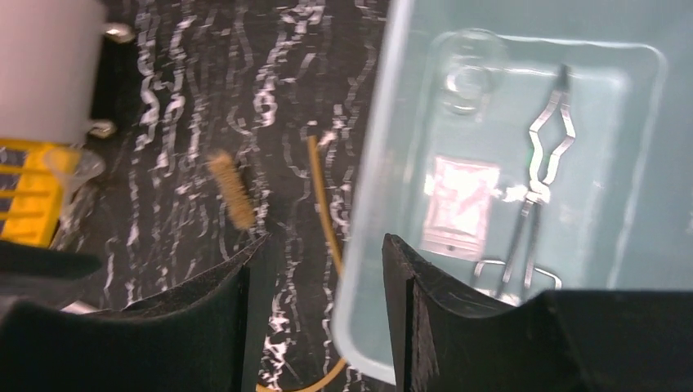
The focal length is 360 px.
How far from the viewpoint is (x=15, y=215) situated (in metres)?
0.498

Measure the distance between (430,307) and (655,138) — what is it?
1.012 ft

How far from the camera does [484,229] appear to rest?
1.131 ft

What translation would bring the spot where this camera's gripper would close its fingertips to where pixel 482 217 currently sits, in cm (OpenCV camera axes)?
(14.0, 0.0, 19.6)

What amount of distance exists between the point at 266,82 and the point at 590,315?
1.397 ft

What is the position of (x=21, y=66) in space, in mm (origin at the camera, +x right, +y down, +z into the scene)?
(-309, -126, 333)

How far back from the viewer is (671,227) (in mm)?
238

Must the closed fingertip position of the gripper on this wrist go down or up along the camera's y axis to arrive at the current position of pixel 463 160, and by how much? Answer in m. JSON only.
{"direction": "up", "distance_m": 0.056}

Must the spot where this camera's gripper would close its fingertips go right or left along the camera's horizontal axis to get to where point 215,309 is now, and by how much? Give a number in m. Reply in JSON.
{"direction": "left", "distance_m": 0.021}

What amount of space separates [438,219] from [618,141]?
0.557ft

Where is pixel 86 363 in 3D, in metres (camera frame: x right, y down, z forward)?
(-0.032, 0.020, 0.043)

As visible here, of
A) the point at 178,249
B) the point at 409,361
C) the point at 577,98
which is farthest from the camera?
the point at 178,249

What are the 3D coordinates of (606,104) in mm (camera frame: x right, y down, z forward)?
(233, -85, 315)

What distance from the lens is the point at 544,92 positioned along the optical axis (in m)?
0.329

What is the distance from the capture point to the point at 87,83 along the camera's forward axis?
41.2 cm

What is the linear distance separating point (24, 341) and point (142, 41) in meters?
0.539

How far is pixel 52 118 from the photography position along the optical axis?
1.228 feet

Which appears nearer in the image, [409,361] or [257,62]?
[409,361]

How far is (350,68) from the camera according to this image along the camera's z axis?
38.6 cm

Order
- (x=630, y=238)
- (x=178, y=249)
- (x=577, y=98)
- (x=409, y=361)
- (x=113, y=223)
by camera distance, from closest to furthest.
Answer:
1. (x=409, y=361)
2. (x=630, y=238)
3. (x=577, y=98)
4. (x=178, y=249)
5. (x=113, y=223)

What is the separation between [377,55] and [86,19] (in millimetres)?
323

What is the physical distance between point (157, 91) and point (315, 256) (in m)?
0.299

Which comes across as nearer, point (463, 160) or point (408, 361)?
point (408, 361)

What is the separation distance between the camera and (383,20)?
0.375 meters

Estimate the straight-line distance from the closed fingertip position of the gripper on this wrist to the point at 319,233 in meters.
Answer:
0.250

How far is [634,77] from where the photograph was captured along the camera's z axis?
0.978ft

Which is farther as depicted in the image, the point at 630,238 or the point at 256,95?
the point at 256,95
